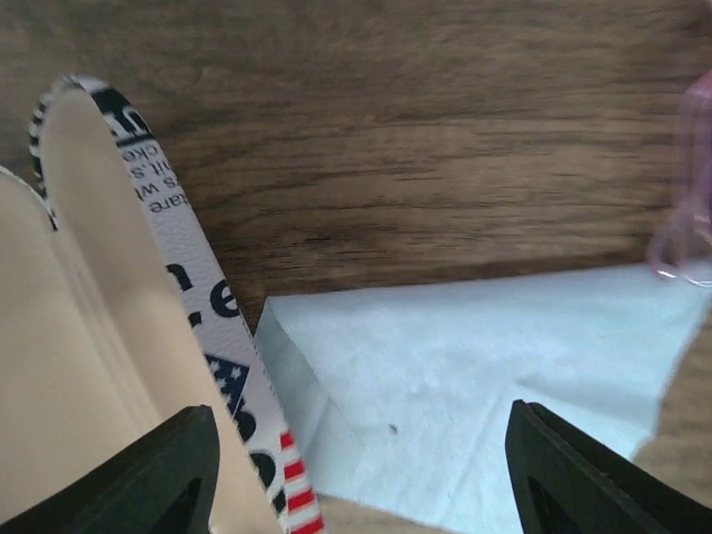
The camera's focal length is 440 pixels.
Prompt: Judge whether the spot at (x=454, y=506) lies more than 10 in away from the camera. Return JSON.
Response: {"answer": false}

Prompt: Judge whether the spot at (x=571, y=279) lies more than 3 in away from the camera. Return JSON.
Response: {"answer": true}

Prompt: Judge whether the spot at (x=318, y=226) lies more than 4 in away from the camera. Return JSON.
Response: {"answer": true}

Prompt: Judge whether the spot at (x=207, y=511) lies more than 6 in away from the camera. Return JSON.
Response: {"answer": false}

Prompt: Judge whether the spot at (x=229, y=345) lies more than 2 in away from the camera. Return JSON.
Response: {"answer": true}

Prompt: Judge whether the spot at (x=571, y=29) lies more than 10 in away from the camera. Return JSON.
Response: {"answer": false}

